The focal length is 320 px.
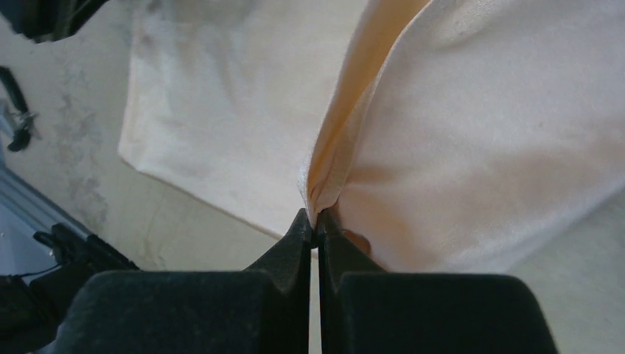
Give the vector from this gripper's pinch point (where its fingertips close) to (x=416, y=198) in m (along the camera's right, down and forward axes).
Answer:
(0.060, -0.005, 0.042)

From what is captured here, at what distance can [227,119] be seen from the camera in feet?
0.83

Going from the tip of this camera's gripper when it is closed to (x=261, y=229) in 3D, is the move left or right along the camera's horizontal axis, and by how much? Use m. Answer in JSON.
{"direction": "left", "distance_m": 0.047}

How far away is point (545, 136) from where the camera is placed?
0.16 m

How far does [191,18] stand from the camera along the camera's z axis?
0.798 feet

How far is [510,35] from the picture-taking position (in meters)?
0.15

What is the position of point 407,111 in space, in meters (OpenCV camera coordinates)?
(0.051, -0.040, 0.183)

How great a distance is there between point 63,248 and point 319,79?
44.1 centimetres

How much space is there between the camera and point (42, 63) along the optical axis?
1.175 ft

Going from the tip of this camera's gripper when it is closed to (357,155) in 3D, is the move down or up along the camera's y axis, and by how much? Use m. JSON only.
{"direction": "up", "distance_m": 0.031}

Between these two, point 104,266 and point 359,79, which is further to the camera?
point 104,266

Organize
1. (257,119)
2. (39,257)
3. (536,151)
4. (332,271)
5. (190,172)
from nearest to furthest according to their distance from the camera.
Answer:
(332,271)
(536,151)
(257,119)
(190,172)
(39,257)

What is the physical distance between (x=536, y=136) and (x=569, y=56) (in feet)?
0.13

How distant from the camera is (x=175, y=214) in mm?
322

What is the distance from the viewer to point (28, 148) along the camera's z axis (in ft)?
1.43

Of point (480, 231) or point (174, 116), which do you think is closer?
point (480, 231)

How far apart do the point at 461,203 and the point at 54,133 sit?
46.5cm

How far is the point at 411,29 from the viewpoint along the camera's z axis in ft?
0.55

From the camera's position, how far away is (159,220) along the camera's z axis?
0.34m

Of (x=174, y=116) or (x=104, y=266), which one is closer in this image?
(x=174, y=116)

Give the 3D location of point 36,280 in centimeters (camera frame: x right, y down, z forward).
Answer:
(-32.6, 11.3, 36.6)

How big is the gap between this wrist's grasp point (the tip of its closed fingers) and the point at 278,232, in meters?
0.12

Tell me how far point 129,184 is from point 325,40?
27.1 centimetres

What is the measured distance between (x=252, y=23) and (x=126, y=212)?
0.883 feet

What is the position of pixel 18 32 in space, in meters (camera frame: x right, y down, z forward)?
(-0.185, -0.093, 0.196)

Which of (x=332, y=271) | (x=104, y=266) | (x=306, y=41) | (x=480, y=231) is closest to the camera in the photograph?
(x=332, y=271)

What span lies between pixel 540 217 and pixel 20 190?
0.66m
